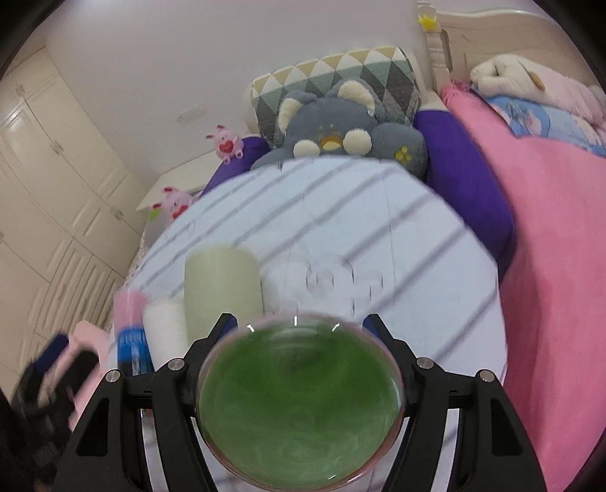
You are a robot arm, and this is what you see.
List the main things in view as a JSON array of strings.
["striped table", "grey plush toy", "patterned cushion", "bed with pink cover", "white cabinets", "pale green cylinder", "white cylinder", "pink and blue container", "small pink toys", "green round object", "black gripper"]
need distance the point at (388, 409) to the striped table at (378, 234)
18.7 centimetres
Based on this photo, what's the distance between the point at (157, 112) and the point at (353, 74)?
119.1 centimetres
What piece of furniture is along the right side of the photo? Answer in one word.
Bed
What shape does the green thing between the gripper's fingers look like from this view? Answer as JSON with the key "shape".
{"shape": "round"}
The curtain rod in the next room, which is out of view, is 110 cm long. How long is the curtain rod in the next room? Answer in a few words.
110 cm
